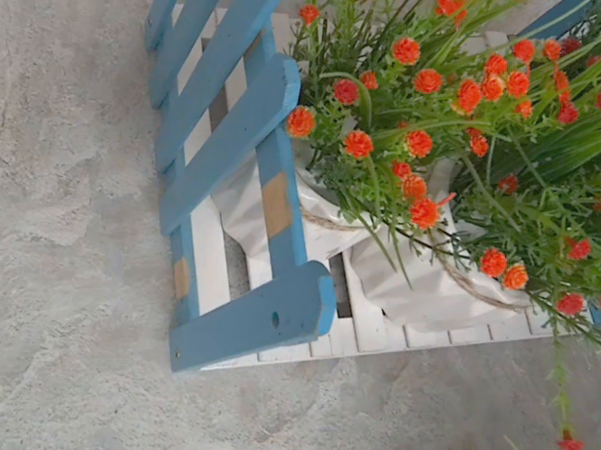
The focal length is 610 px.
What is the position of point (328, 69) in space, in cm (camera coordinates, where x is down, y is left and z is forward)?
(-5.8, -1.0, 23.9)

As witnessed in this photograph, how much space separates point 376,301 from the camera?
36.0 centimetres

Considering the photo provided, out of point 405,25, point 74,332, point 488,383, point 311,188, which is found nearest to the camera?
point 405,25

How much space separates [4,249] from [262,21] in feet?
0.595

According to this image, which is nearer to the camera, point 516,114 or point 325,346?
point 516,114

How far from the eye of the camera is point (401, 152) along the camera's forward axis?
22.7 centimetres

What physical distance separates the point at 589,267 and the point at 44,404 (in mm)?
244

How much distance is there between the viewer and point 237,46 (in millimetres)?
236

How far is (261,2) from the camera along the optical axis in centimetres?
21.4

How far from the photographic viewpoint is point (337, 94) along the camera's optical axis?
221 mm

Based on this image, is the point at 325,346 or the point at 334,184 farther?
the point at 325,346

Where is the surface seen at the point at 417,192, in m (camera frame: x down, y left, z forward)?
(-0.011, -0.038, 0.214)

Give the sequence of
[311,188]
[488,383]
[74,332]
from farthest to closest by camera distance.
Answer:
1. [488,383]
2. [74,332]
3. [311,188]

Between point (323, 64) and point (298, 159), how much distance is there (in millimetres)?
37

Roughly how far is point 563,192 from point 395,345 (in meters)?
0.145

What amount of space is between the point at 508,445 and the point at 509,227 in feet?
0.595

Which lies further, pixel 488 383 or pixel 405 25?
pixel 488 383

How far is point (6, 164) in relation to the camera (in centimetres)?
31.0

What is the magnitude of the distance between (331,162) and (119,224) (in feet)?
0.488

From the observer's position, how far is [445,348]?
15.81 inches

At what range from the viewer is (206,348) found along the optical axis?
0.278 meters

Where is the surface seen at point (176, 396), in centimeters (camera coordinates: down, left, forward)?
(8.2, 6.7, 32.3)

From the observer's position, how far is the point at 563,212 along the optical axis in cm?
25.1
